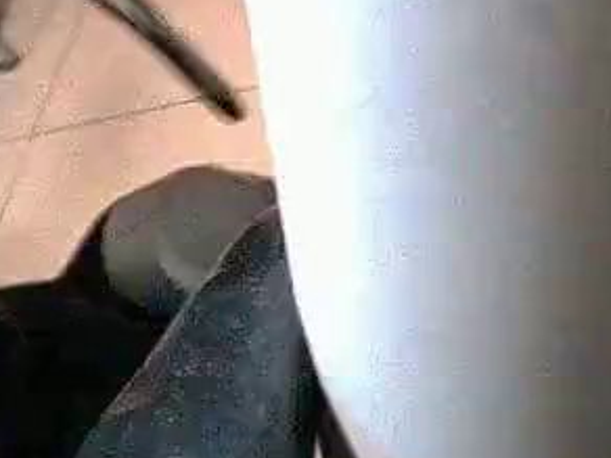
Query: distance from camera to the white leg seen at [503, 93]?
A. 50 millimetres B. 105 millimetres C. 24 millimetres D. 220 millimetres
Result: A
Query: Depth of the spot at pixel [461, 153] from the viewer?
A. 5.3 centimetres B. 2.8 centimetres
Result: A
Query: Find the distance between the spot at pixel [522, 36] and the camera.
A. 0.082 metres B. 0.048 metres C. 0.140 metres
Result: B
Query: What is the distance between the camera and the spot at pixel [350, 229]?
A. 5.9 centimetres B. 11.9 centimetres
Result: A
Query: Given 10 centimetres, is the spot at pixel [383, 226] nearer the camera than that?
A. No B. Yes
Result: B
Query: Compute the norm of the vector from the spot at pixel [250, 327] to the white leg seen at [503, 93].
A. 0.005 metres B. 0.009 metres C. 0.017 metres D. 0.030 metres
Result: D
